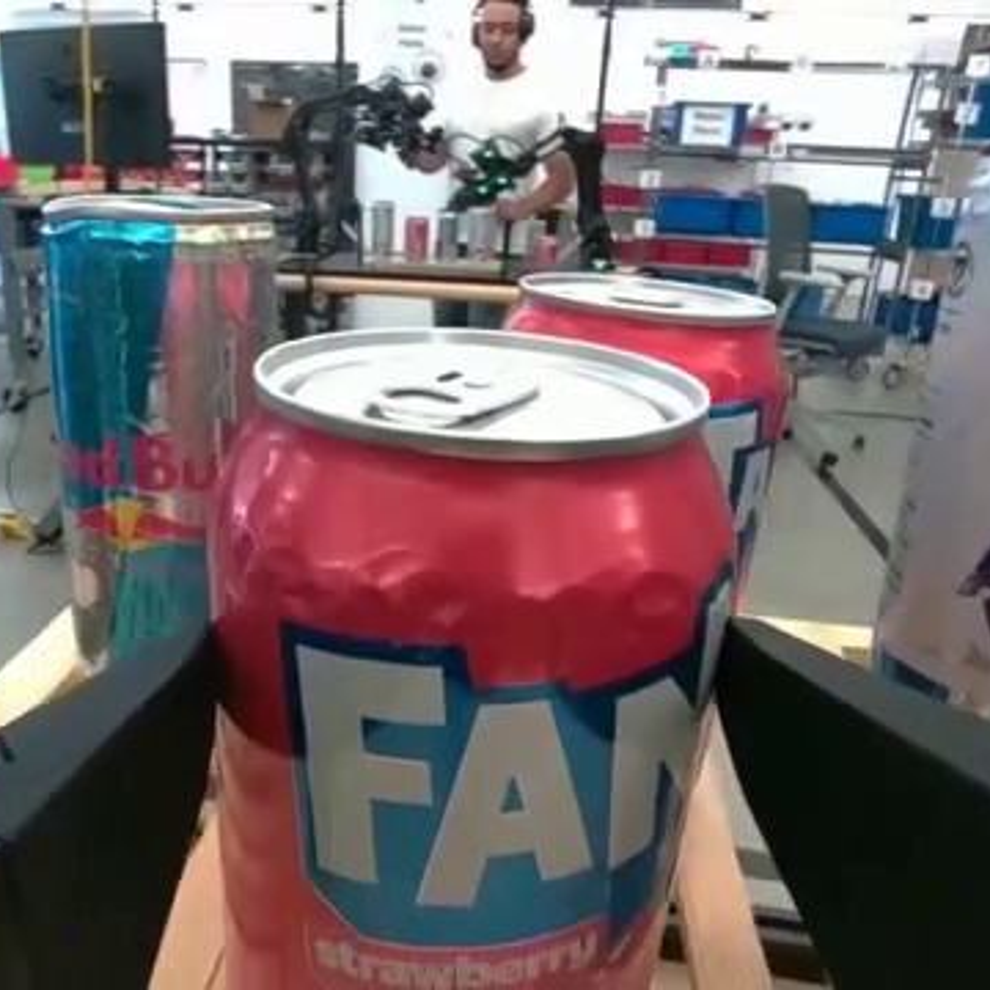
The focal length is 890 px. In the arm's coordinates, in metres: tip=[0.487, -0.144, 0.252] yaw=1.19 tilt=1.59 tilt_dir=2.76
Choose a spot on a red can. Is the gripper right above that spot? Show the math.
Red can: at (471, 523)
Spot straight below the gripper: (479, 652)
Offset right in the picture ≈ -0.004 m
Offset up in the picture ≈ -0.021 m, after correcting for the viewing angle (in raw pixels, the point is above the landing spot)
Picture right, in the arm's axes = (cos(yaw), sin(yaw)) = (cos(1.19), sin(1.19)) = (0.372, 0.928)
Picture up, in the arm's axes = (-sin(yaw), cos(yaw)) = (-0.928, 0.372)
Move = offset right × picture right + offset up × picture up = -0.004 × (0.372, 0.928) + (-0.021) × (-0.928, 0.372) = (0.018, -0.012) m
New position = tip + move = (0.487, -0.144) + (0.018, -0.012) = (0.505, -0.156) m
Distance to move = √(0.018² + (-0.012)²) = 0.022 m
Lined up (within 0.02 m)? 0.022 ≥ 0.02, so no
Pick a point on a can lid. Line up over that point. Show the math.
Can lid: at (452, 394)
Spot straight below the gripper: (479, 652)
Offset right in the picture ≈ -0.005 m
Offset up in the picture ≈ -0.006 m, after correcting for the viewing angle (in raw pixels, the point is above the landing spot)
Picture right, in the arm's axes = (cos(yaw), sin(yaw)) = (cos(1.19), sin(1.19)) = (0.372, 0.928)
Picture up, in the arm's axes = (-sin(yaw), cos(yaw)) = (-0.928, 0.372)
Move = offset right × picture right + offset up × picture up = -0.005 × (0.372, 0.928) + (-0.006) × (-0.928, 0.372) = (0.004, -0.007) m
New position = tip + move = (0.487, -0.144) + (0.004, -0.007) = (0.491, -0.151) m
Distance to move = √(0.004² + (-0.007)²) = 0.008 m
Lined up to begin with (within 0.02 m)? 0.008 < 0.02, so yes
